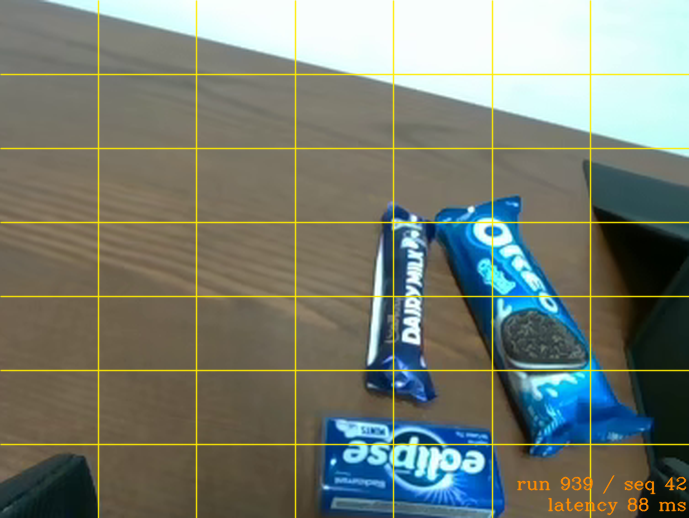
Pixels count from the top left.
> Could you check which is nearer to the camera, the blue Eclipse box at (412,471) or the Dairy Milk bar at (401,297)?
The blue Eclipse box.
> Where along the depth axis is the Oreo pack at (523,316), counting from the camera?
30.5cm.
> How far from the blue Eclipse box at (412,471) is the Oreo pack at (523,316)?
10.8cm.
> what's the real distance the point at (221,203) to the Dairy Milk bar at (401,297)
15.0cm.
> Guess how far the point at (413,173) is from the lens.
47.3cm.
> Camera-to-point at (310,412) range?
28.3cm.
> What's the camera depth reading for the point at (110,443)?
25.4cm.
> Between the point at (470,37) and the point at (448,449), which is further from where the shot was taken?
The point at (470,37).
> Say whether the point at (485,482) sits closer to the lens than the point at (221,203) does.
Yes.
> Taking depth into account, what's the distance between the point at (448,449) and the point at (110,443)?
14.5cm.
